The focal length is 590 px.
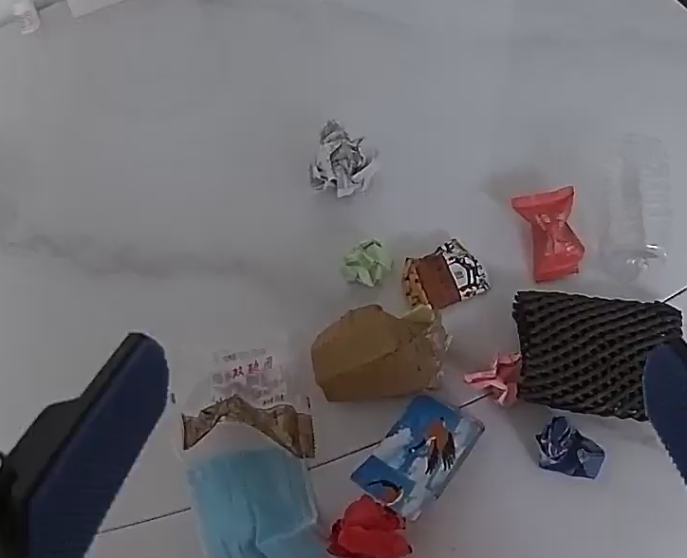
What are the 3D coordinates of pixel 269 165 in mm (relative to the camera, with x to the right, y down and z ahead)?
(-72, -107, 547)

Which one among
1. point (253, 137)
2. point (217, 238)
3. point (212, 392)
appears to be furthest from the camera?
point (253, 137)

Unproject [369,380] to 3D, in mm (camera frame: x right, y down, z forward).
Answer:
(17, 69, 393)

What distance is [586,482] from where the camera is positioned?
0.37 m

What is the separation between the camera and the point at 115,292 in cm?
48.9

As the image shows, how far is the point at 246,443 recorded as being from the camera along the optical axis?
1.352ft

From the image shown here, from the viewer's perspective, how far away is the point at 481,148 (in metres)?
0.53

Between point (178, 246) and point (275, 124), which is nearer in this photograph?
point (178, 246)

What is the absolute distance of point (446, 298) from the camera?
17.56 inches

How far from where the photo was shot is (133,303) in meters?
0.48

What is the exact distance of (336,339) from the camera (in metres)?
0.40

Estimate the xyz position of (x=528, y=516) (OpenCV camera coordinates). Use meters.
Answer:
(0.120, 0.166, 0.362)

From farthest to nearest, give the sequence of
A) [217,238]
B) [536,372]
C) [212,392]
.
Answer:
[217,238] > [212,392] > [536,372]

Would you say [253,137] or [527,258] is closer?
[527,258]

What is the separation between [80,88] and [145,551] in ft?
1.77

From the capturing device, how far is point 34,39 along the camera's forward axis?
728 millimetres

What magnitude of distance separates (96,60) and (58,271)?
0.32 m

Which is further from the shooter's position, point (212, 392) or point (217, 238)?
point (217, 238)

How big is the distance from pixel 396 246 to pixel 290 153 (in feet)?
0.49

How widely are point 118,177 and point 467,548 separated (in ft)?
1.52

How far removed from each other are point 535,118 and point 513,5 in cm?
20.8

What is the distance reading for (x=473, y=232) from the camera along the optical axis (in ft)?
1.59

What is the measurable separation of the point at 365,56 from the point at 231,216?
0.25 metres
